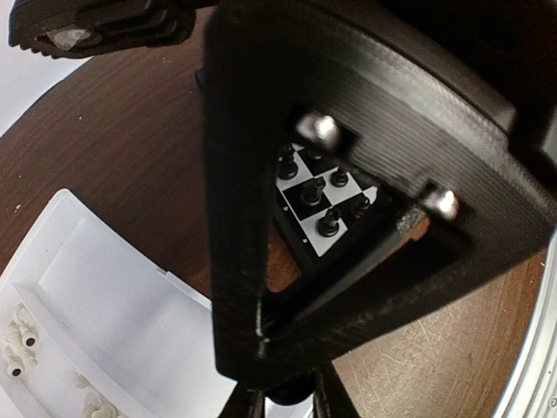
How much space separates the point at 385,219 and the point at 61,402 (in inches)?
11.33

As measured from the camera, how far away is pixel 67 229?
22.9cm

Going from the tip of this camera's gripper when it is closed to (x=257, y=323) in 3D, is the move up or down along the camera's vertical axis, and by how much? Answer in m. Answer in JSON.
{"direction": "up", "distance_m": 0.031}

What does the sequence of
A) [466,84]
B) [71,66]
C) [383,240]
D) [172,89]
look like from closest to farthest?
[466,84], [383,240], [172,89], [71,66]

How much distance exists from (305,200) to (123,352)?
7.74 inches

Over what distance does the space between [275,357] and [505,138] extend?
61 mm

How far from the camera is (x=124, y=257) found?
0.749 ft

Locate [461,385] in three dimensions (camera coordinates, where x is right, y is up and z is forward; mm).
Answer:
(152, -145, 194)

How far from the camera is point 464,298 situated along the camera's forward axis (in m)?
0.228

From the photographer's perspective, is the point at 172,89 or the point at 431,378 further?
the point at 172,89

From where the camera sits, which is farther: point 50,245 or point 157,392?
point 50,245

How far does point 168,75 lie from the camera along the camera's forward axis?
334 millimetres

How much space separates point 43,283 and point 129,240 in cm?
10.4

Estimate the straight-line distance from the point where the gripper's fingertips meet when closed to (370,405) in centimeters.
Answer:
14.8

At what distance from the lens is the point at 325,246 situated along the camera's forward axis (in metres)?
0.227

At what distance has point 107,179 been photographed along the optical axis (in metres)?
0.264

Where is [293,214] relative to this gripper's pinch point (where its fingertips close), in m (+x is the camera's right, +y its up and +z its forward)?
(0.005, 0.055, 0.145)

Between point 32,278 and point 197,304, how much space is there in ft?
0.577

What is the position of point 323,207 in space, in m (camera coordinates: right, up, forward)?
(0.031, 0.008, 0.242)

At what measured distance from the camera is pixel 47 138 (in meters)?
0.289

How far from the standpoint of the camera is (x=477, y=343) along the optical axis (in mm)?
209

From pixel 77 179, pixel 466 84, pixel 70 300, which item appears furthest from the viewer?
pixel 77 179

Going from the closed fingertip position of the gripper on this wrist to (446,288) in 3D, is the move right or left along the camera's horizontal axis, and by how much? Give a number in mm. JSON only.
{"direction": "right", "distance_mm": 27}

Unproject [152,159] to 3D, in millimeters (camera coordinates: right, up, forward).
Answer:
(-137, 59, 276)

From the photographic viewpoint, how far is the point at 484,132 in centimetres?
3.2

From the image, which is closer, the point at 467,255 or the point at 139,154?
the point at 467,255

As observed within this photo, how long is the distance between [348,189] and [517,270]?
0.678 feet
